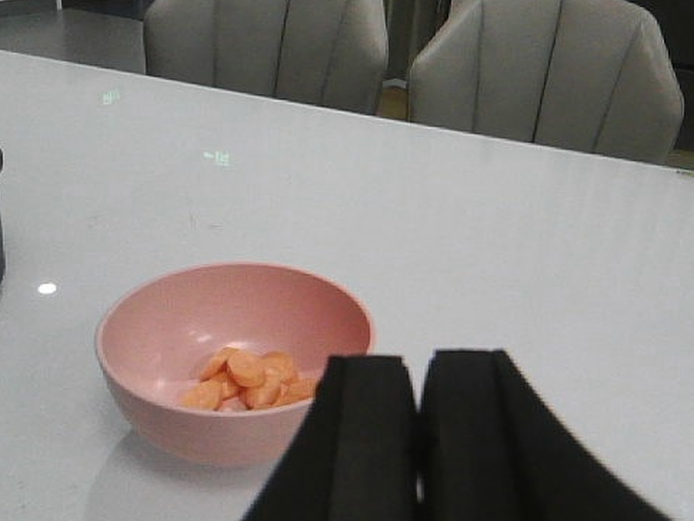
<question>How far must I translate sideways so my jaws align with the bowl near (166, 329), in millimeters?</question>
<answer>133 to the left</answer>
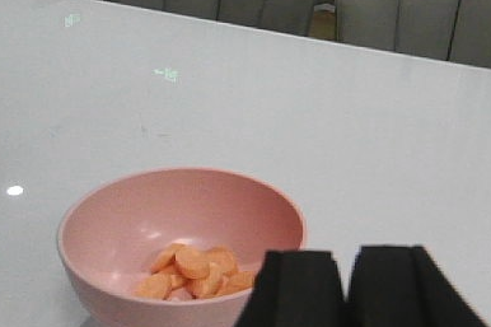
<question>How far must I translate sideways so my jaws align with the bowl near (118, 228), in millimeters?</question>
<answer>134 to the left</answer>
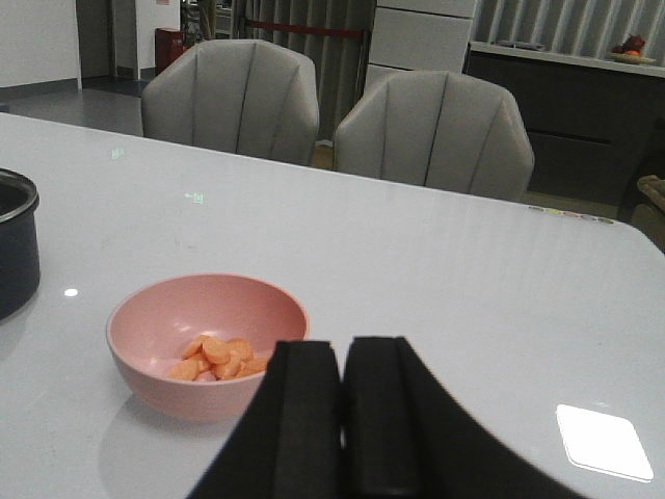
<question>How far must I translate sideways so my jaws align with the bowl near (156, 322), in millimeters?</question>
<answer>134 to the left</answer>
